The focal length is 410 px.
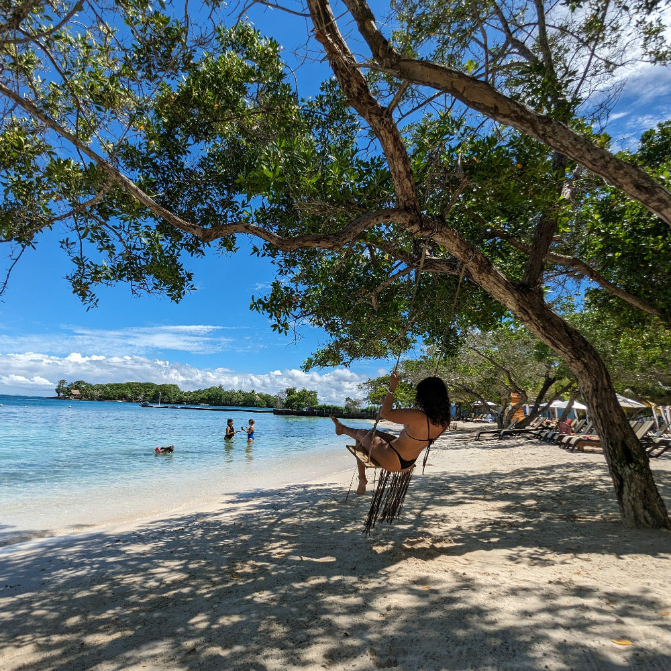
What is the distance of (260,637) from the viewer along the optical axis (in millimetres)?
2410

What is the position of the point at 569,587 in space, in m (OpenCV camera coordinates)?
(1.62, 1.74, 2.81)

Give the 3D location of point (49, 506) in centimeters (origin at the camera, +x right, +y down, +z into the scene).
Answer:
(-557, 332, 791)

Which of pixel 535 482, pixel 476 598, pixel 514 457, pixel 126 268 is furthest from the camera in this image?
pixel 514 457

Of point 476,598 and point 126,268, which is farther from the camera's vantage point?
point 126,268

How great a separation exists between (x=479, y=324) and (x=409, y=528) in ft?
9.78

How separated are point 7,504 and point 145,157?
733 cm

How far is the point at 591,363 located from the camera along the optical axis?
177 inches

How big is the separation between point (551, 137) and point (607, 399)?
116 inches

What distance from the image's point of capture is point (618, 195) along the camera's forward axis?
220 inches

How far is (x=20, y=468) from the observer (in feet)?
41.1

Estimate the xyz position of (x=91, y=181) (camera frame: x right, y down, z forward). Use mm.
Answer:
(-2902, -1832, 4836)

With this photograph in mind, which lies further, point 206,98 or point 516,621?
point 206,98

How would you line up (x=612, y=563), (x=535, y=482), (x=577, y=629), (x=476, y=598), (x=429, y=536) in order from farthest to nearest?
(x=535, y=482), (x=429, y=536), (x=612, y=563), (x=476, y=598), (x=577, y=629)

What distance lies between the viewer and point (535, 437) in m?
19.5

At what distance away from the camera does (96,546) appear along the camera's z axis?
491 centimetres

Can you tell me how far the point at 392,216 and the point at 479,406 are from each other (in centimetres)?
3723

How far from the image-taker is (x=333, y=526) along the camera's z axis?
17.0 feet

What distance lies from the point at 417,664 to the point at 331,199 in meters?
3.61

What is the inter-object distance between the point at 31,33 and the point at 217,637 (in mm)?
5360

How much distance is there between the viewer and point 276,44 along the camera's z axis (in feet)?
16.6

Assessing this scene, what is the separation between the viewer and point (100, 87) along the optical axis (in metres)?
4.70

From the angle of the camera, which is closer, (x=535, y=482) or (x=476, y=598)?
(x=476, y=598)
